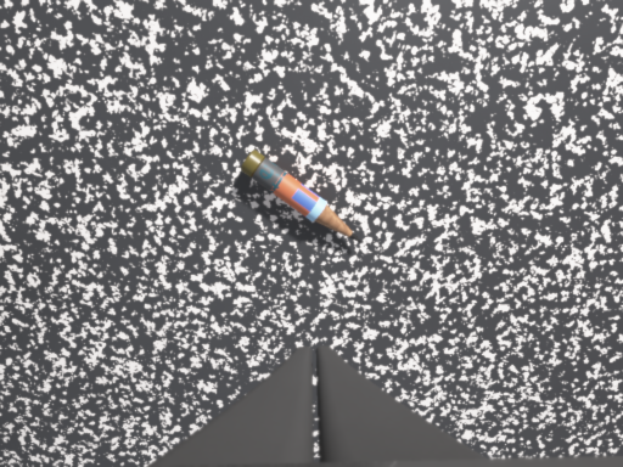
**Question:** Distance between the marker near (293, 192) and the surface at (18, 146) please
In centimeters, please. Round it.
**Answer:** 17

**Question:** I need to know which is nearer the camera, the marker near (293, 192) or the surface at (370, 367).
**Answer:** marker near (293, 192)

**Question:** whether the surface at (237, 282) is farther from the viewer than the surface at (142, 72)
**Answer:** yes

**Question:** need distance the surface at (224, 369) to the surface at (142, 72)
In centimeters, please. Round it.
**Answer:** 20

**Question:** What's the distance to the surface at (18, 146) from the camera position in centimeters? Round it.
**Answer:** 25

**Question:** the depth at the surface at (416, 320) in centimeters? Round it.
**Answer:** 28

**Question:** Say which is nearer to the lens: the surface at (574, 66) or the surface at (224, 369).
**Answer:** surface at (574, 66)

